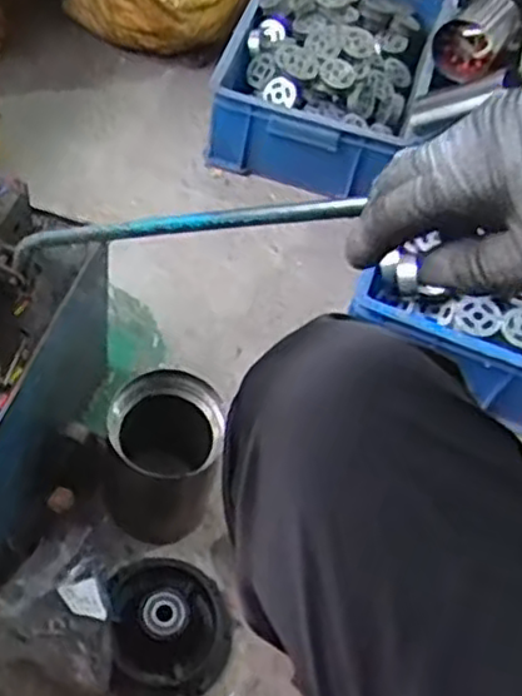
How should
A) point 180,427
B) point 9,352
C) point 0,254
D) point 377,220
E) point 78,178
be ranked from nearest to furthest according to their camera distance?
point 377,220 < point 0,254 < point 9,352 < point 180,427 < point 78,178

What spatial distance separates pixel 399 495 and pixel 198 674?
501mm

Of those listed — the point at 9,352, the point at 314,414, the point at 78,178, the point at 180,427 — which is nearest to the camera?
the point at 314,414

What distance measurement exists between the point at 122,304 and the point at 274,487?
27.43 inches

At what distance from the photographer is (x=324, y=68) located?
120.8cm

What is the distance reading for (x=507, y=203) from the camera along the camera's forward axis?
0.356 m

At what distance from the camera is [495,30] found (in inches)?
53.74

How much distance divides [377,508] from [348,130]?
0.827m

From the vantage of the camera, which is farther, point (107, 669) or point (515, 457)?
point (107, 669)

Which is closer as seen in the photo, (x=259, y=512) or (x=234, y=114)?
(x=259, y=512)

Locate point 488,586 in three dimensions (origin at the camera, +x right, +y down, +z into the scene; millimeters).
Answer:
(116, 122, 444)

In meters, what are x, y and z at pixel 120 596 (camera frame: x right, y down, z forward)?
(-0.148, 0.260, 0.879)

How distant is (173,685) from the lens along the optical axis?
2.751 ft

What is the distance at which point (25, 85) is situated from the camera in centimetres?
140.7

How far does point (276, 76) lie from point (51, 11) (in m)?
0.464

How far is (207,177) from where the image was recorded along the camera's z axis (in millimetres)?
1252

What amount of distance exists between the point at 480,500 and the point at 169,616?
0.460 m

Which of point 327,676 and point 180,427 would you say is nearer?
point 327,676

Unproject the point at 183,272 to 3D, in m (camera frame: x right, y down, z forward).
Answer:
(-0.107, -0.104, 1.125)

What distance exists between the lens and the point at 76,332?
85.3 cm

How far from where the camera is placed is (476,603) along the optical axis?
44.3cm

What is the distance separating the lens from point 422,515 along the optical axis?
0.438 meters

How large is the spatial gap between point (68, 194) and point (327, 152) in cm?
38.4
